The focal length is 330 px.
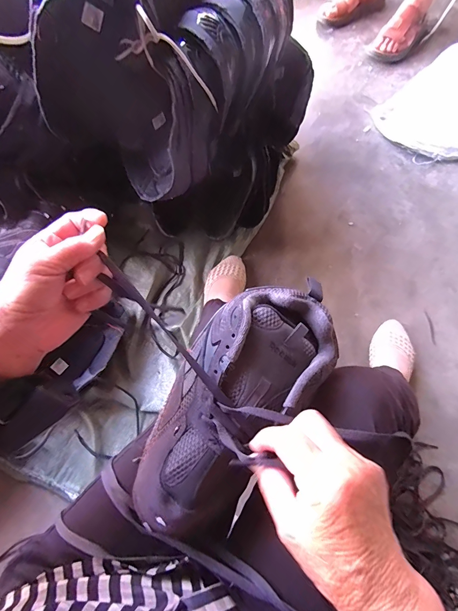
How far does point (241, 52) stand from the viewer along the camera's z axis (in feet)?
1.750

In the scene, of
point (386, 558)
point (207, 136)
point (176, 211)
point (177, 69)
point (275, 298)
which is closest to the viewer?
point (386, 558)

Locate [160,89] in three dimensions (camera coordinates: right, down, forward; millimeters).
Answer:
(-119, -375, 574)

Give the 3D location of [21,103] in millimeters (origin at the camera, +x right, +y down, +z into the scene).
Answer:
(-326, -317, 519)

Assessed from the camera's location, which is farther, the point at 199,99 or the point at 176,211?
the point at 176,211

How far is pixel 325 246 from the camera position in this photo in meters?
0.837

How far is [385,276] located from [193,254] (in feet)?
1.572

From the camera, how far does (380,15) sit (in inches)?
45.51

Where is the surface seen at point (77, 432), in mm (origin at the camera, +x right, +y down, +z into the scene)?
(-324, 271, 707)

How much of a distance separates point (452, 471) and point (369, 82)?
1.118m

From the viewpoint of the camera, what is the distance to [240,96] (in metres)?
0.575

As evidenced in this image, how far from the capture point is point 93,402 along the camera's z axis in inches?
27.79

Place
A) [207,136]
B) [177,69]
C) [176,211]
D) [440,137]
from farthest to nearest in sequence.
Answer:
1. [440,137]
2. [176,211]
3. [207,136]
4. [177,69]

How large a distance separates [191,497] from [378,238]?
770 millimetres

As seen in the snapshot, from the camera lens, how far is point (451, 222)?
0.857m

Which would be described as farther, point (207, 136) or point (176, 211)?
point (176, 211)

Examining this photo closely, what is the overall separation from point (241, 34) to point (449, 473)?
87.5 centimetres

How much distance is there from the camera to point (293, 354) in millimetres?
298

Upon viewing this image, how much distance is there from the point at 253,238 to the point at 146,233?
28.4 cm

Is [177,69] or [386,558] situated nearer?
[386,558]

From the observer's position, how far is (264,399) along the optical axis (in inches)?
11.37

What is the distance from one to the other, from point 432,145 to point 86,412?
44.33 inches

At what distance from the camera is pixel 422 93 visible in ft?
3.208
